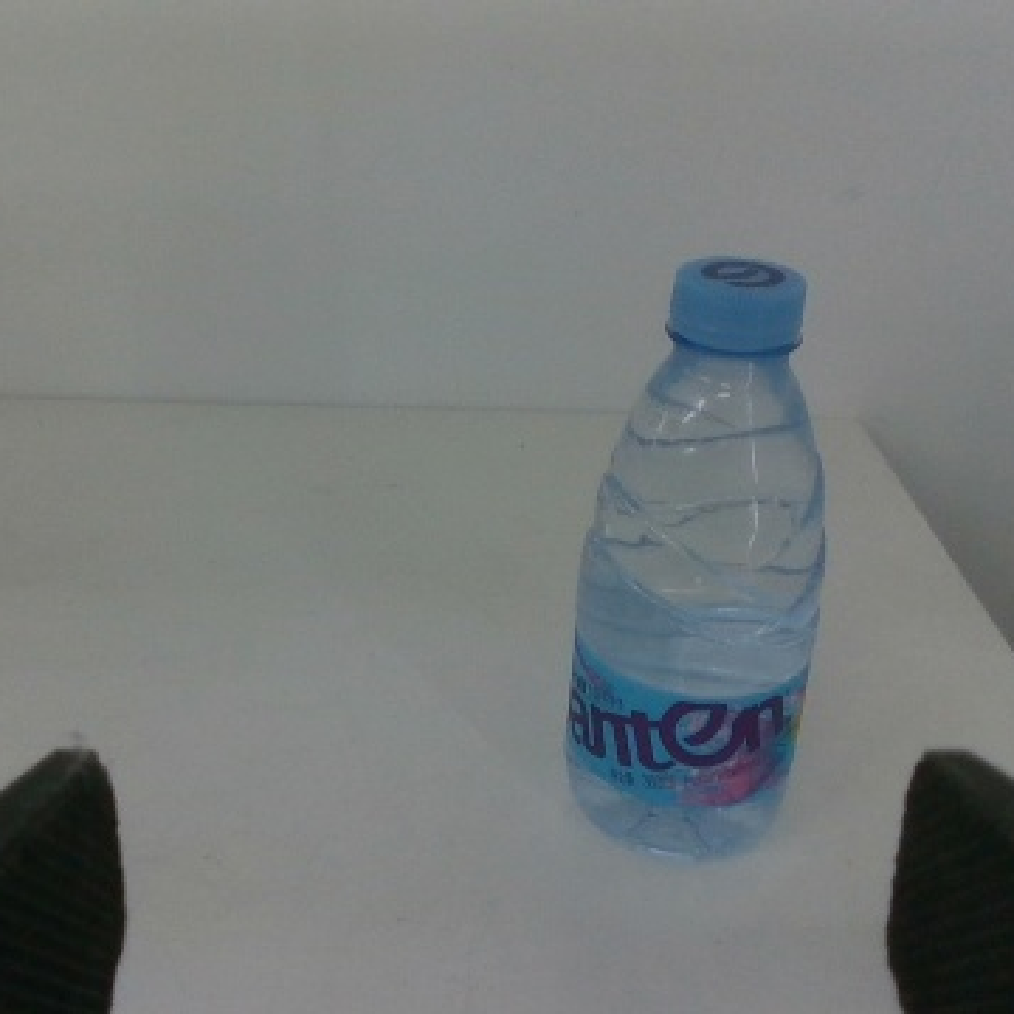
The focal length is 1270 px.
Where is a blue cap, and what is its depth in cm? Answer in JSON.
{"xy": [739, 297], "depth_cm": 30.2}
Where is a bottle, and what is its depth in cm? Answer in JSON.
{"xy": [702, 553], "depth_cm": 32.5}
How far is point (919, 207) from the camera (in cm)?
61.0
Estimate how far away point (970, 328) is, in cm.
64.1
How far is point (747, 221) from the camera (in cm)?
61.4
